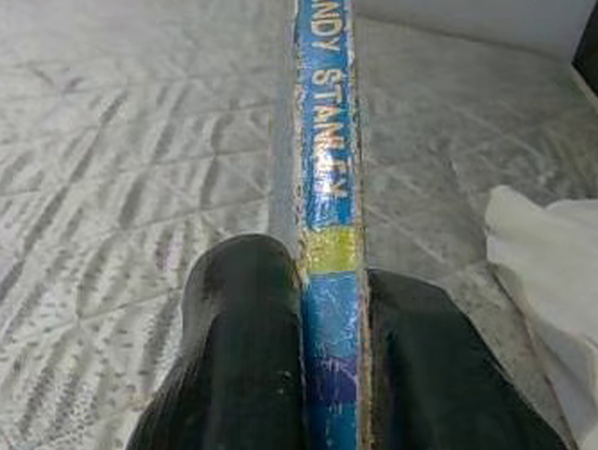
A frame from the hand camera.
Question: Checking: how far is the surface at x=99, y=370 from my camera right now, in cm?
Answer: 55.6 cm

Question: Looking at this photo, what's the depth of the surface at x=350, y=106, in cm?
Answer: 10.1 cm

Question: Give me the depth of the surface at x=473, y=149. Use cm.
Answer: 104.4 cm

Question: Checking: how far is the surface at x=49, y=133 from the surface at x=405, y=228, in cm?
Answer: 42.2 cm

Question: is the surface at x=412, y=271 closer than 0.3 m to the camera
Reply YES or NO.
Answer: NO

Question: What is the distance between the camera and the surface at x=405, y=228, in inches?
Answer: 32.7 in

